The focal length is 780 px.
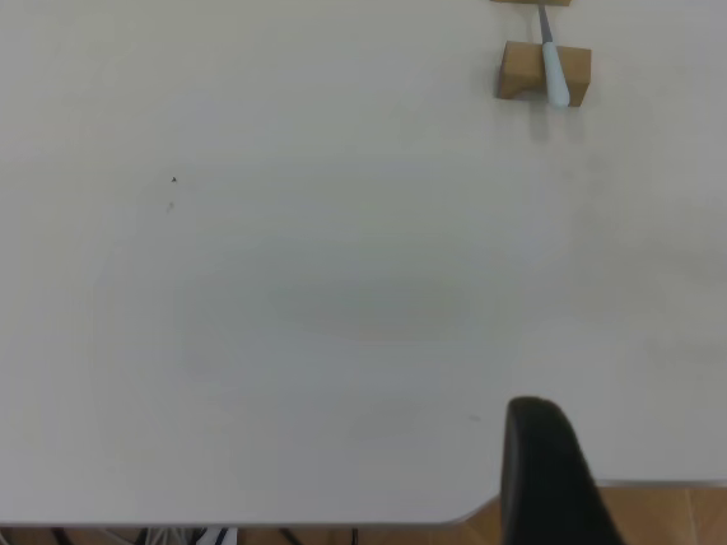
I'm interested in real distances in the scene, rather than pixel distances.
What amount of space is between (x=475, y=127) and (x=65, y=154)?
0.294m

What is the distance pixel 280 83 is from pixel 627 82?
256 mm

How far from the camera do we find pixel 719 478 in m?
0.459

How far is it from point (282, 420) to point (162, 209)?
17.3 centimetres

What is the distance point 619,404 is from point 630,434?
0.76 inches

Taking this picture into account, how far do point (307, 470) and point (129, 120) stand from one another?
288mm

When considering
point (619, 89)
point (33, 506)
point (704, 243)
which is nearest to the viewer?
point (33, 506)

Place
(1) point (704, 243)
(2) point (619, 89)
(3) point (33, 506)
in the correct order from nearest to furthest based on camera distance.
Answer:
(3) point (33, 506) → (1) point (704, 243) → (2) point (619, 89)

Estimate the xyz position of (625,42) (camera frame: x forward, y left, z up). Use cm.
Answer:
(59.5, -19.8, 17.4)

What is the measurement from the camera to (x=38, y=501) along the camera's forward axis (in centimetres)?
46.0

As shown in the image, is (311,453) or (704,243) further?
(704,243)

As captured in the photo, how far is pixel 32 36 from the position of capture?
0.607m

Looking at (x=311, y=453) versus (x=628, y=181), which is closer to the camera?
(x=311, y=453)

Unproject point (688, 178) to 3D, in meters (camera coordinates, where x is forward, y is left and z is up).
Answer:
(0.544, -0.225, 0.065)

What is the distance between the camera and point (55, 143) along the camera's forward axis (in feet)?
1.854

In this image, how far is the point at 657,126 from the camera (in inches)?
22.15

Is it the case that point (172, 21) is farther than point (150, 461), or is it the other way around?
point (172, 21)

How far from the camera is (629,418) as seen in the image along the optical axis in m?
0.475

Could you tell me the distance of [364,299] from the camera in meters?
0.510

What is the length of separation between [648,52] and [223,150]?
32.5 cm

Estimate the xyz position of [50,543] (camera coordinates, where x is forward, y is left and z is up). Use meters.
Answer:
(1.195, 0.474, -0.411)

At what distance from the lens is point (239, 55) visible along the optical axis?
0.596 m

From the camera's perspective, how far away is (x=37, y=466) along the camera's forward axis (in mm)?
468
